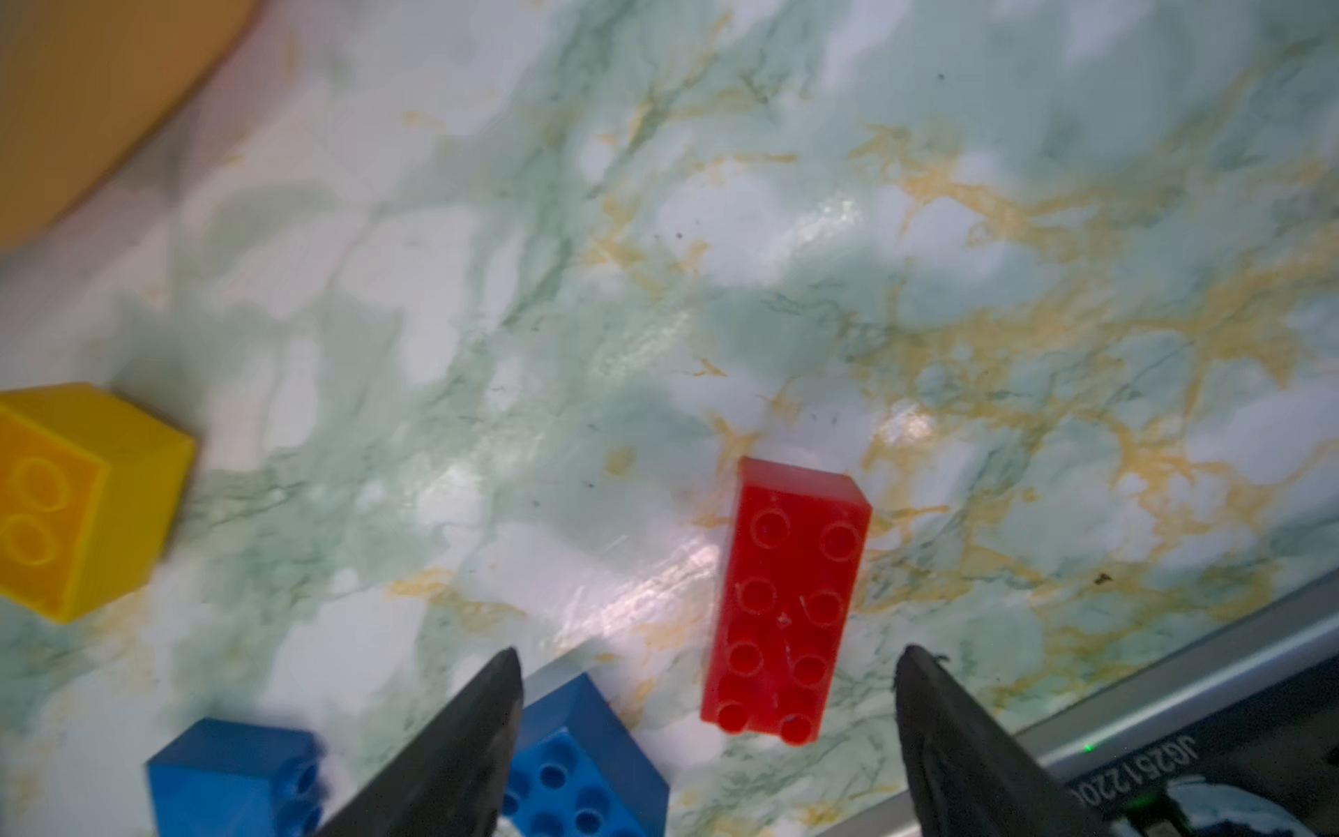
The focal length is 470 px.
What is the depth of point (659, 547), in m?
0.135
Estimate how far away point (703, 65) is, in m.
0.111
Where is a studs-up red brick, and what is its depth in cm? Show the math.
Location: (802, 515)
Endpoints: (723, 593), (846, 615)
Size in the image = sqrt((846 - 723)^2 + (615 - 593)^2) = 125 px
Physical size ≈ 3.0 cm
Distance from the camera = focal length * physical size / size in the image = 470 * 3.0 / 125 = 11.3 cm
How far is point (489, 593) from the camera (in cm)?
14.0
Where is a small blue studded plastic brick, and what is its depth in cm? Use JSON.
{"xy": [588, 786], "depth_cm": 12.8}
